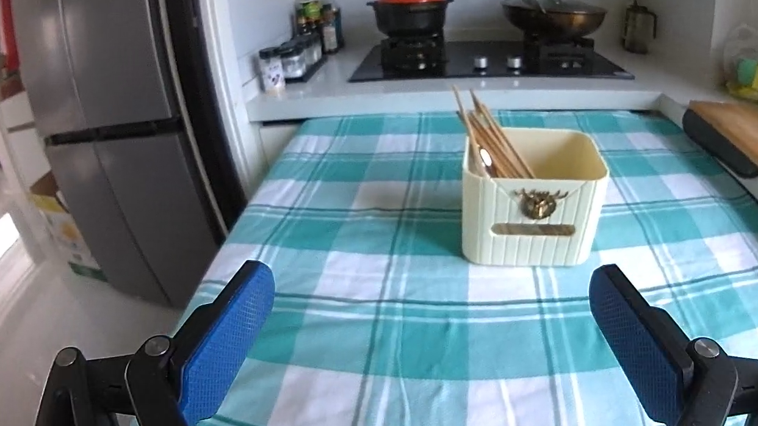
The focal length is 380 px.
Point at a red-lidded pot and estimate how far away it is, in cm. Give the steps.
Pixel: (414, 12)
Edges: (374, 12), (446, 9)
Apparent size = √((446 - 374)² + (12 - 9)²) = 72 px
Real size ≈ 20.0 cm
Depth = focal length × real size / apparent size = 380 × 20.0 / 72 = 105.6 cm
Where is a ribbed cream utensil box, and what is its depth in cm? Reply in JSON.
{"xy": [539, 221], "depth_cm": 39.5}
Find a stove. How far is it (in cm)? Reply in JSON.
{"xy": [397, 58], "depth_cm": 102.3}
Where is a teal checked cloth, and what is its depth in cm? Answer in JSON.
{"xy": [400, 362], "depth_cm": 32.5}
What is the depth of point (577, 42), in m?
1.00
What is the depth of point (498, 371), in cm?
31.0
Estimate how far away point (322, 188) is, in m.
0.60
